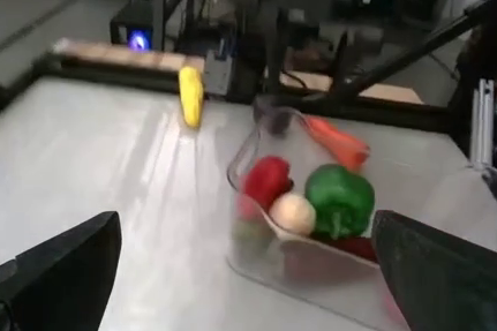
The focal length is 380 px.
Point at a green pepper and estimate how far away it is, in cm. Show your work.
Location: (340, 194)
Opposite edges: (327, 234), (348, 170)
Span in the image = √((348 − 327)² + (234 − 170)²) = 67 px
True span ≈ 6.9 cm
Distance from the camera = focal length × true span ÷ span in the image = 380 × 6.9 ÷ 67 = 39.1 cm
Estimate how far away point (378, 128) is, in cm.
63.2
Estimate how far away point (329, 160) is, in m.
0.541
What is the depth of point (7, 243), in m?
0.369
